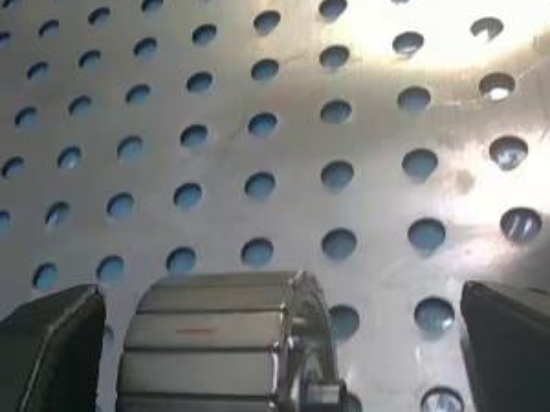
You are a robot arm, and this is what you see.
What's the distance to pixel (431,390) from the camera position?
A) 23.4 cm B) 10.9 cm C) 50.2 cm
B

closer to camera: pixel (517,149) or pixel (523,310)?
A) pixel (517,149) B) pixel (523,310)
B

Report the depth value at pixel (472,361).
A) 11.0 cm B) 36.6 cm C) 16.4 cm D) 24.5 cm
A

Camera-to-pixel (85,15) range?
A) 31.3 cm B) 18.4 cm C) 10.8 cm
B

